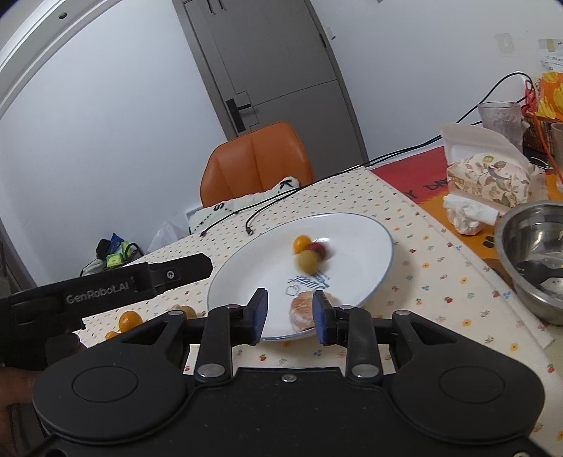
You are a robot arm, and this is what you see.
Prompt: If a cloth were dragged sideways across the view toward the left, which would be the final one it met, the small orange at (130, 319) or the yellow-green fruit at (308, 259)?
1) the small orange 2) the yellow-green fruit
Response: 1)

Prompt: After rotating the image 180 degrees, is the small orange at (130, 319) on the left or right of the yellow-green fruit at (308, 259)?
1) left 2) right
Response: 2)

